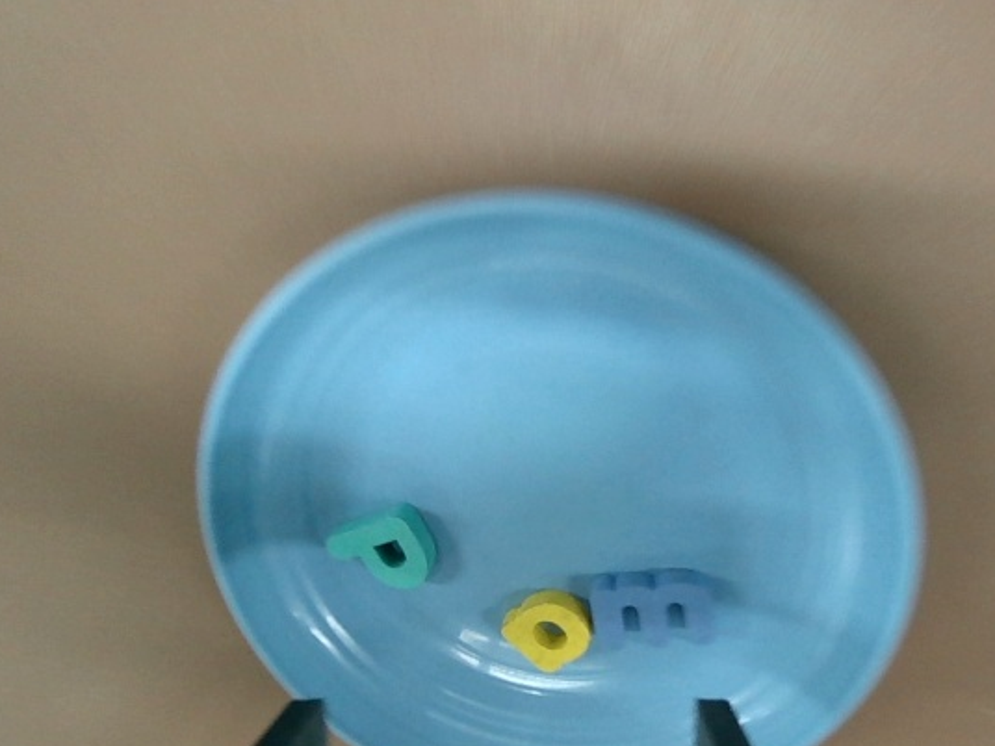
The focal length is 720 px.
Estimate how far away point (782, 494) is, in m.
0.199
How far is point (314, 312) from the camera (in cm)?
18.3
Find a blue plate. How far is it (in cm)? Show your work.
Pixel: (598, 388)
Endpoints: (201, 503), (919, 503)
Size in the image = 919 - 201 = 718 px
True size: about 19.1 cm
Depth = focal length * true size / size in the image = 720 * 19.1 / 718 = 19.2 cm
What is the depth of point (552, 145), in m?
0.177
